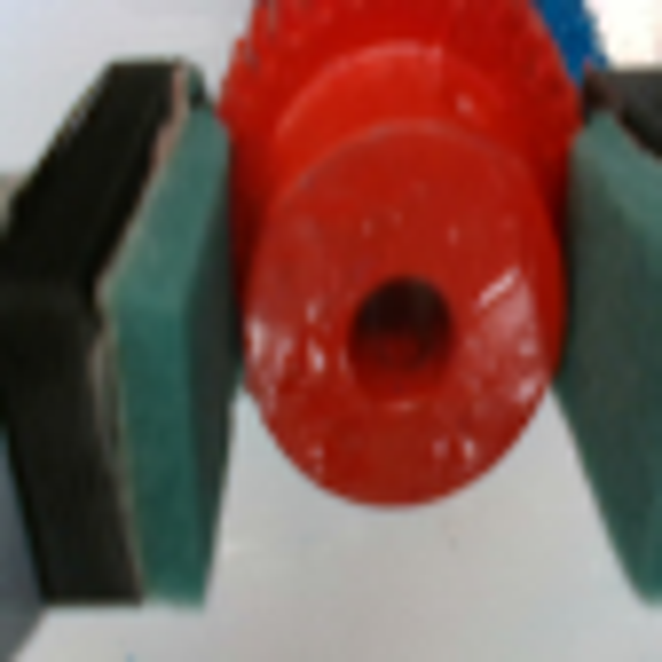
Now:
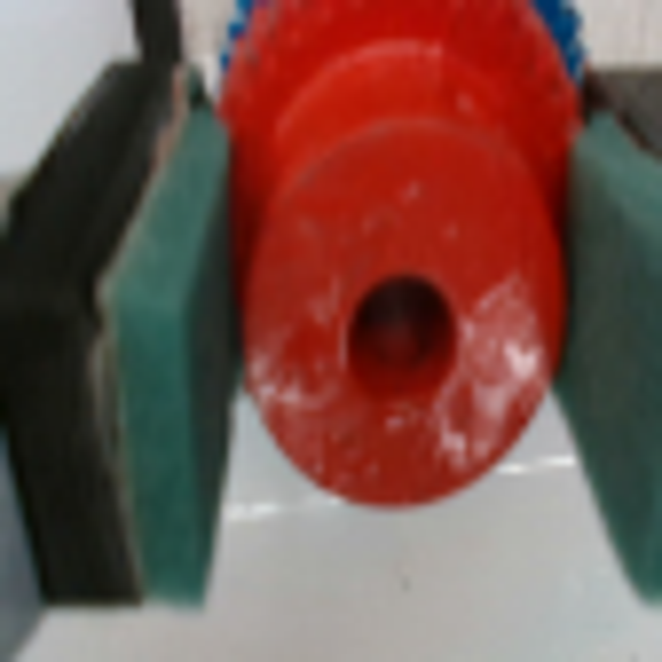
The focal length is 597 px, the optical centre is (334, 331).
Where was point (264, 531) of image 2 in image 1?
[284, 542]
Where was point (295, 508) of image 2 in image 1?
[315, 518]
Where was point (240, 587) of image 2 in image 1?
[260, 597]
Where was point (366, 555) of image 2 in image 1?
[385, 563]
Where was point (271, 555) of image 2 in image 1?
[291, 565]
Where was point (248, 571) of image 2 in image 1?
[268, 582]
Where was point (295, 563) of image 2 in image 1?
[315, 572]
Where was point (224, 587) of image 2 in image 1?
[244, 598]
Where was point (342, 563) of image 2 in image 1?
[362, 571]
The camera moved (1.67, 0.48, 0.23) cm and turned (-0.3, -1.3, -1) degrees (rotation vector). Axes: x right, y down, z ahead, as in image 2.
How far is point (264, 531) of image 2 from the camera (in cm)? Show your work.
Match in image 1: (284, 542)
Lens distortion: too large to triangulate
Estimated depth ≈ 33.0 cm
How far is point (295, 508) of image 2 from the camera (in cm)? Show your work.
Match in image 1: (315, 518)
Lens distortion: small
Without the rotation = (315, 518) rotated by (0.3, 1.3, 1) degrees = (325, 514)
Shift in x = 325 - 295 = 30 px
Pixels from centre = 325 - 334 = -9 px
Depth = (focal length × move right - pixels from centre × move ahead) / shift = (597 × 1.67 - (-9) × 0.23) / 30 = (996.99 - (-2.07)) / 30 = 999.06 / 30 = 33.3 cm
